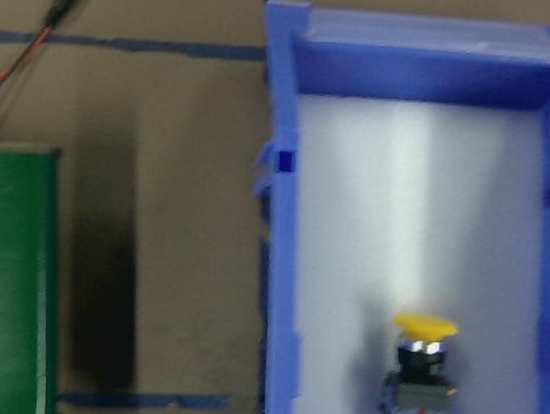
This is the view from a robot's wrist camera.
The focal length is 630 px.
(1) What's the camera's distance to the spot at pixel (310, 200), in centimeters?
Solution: approx. 39 centimeters
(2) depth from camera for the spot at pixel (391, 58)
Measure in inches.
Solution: approx. 15 inches
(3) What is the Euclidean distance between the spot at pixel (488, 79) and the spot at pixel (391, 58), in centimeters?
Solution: approx. 6 centimeters
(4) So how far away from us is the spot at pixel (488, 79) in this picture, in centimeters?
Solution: approx. 39 centimeters
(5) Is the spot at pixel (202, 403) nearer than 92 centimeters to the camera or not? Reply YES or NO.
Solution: YES
